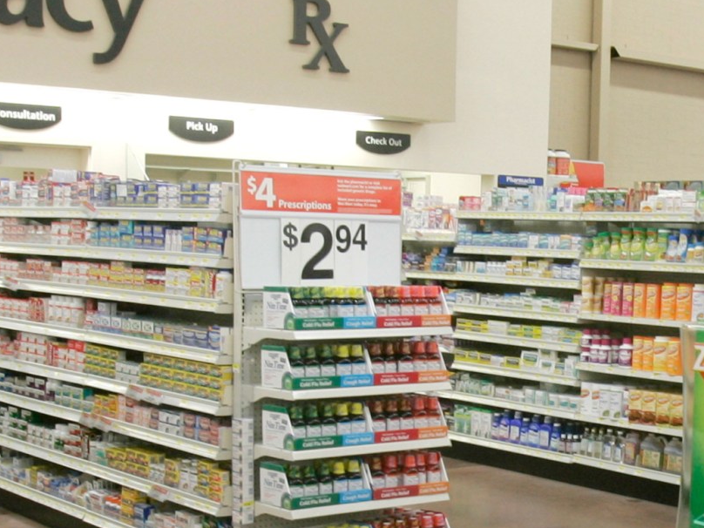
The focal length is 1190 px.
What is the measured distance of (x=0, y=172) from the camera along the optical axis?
11375 millimetres

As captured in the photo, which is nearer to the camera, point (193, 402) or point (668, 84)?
point (193, 402)

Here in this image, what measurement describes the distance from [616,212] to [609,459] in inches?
67.5

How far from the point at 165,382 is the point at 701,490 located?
9.86ft

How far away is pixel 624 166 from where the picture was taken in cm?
1799

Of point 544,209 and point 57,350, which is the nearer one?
point 57,350

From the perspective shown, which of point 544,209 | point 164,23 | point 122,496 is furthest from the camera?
point 164,23

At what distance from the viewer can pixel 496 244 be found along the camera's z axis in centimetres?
928

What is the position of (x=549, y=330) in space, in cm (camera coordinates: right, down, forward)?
(147, 50, 879)

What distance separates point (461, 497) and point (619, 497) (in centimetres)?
108

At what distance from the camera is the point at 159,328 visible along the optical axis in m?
6.05

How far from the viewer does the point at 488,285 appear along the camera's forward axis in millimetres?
9816

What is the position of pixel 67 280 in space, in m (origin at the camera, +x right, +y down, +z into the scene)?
(-1.62, 0.10, 6.99)

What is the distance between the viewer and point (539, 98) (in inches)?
533

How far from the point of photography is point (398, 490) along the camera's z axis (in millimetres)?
5581

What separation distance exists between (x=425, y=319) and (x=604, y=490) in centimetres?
318

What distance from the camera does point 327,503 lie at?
17.6 ft

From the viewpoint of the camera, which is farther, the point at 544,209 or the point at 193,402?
the point at 544,209

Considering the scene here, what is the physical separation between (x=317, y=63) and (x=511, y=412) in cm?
433

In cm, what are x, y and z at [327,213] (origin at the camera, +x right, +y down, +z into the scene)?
(-11, -24, 568)

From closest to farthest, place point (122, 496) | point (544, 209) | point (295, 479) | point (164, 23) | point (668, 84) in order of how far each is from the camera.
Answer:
1. point (295, 479)
2. point (122, 496)
3. point (544, 209)
4. point (164, 23)
5. point (668, 84)

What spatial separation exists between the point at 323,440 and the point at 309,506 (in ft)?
0.98

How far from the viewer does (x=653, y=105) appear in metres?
18.4
